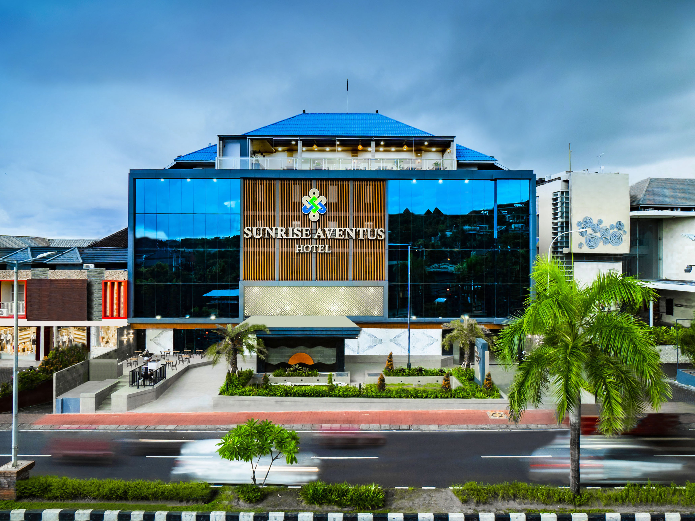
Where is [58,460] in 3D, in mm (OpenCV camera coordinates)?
(-11964, 8269, 17834)

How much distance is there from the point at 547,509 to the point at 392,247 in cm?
2652

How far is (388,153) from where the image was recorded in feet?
138

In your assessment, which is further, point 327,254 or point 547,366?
point 327,254

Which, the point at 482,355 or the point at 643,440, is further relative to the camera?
the point at 482,355

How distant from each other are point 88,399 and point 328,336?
14.4m

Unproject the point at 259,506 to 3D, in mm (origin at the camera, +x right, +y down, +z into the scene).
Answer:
(-2698, 7519, 13271)

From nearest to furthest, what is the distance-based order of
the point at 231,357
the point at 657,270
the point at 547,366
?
the point at 547,366 < the point at 231,357 < the point at 657,270

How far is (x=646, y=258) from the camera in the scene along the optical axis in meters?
49.6

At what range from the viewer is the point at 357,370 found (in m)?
33.1

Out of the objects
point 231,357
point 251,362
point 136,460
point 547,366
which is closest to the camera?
point 547,366

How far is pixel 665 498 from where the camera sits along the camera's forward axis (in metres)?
13.5

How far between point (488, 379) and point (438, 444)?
7786 millimetres

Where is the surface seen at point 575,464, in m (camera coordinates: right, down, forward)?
(7.03, 6.31, 13.59)

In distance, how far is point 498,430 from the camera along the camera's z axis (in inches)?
838

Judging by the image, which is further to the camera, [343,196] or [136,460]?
[343,196]

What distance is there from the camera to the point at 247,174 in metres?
37.6

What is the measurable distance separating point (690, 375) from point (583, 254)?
645 inches

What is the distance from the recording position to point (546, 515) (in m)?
12.5

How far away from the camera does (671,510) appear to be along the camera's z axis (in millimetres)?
13246

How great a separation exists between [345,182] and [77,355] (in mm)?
23774

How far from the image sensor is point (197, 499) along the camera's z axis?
44.9ft

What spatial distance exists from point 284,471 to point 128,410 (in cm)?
1234
